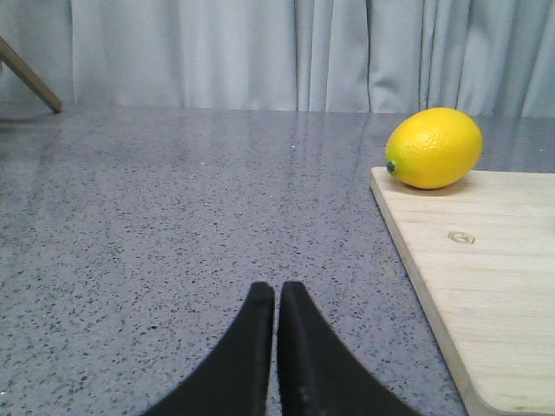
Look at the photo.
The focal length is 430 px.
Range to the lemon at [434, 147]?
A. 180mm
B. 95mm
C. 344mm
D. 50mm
C
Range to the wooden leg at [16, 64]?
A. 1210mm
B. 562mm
B
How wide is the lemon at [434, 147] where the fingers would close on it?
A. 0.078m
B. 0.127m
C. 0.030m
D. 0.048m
A
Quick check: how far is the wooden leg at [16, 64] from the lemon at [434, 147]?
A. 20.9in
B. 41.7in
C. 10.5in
A
